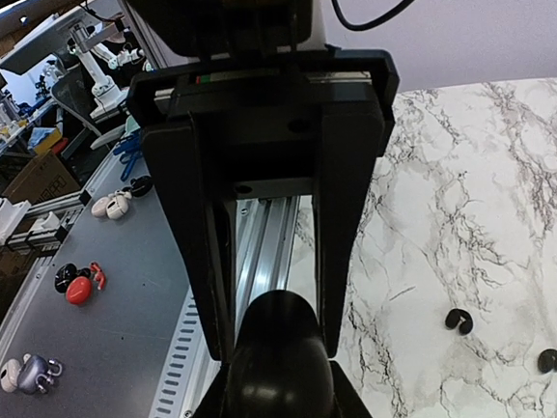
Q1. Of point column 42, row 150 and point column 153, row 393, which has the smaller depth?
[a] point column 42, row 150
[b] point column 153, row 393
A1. [b] point column 153, row 393

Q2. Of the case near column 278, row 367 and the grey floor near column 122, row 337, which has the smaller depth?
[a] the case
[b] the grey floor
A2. [a] the case

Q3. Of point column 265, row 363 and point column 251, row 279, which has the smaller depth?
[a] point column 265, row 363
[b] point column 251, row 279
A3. [a] point column 265, row 363

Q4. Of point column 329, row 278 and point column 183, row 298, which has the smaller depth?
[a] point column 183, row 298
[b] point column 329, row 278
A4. [b] point column 329, row 278

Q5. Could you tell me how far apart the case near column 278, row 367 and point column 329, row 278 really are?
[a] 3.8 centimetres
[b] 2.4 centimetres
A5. [a] 3.8 centimetres

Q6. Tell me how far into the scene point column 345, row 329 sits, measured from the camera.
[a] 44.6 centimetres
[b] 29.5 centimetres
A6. [b] 29.5 centimetres

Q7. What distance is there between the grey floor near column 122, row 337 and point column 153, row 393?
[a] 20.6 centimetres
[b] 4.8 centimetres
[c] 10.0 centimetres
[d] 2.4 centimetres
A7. [c] 10.0 centimetres

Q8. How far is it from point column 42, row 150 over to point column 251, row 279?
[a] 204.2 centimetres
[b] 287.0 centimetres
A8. [b] 287.0 centimetres

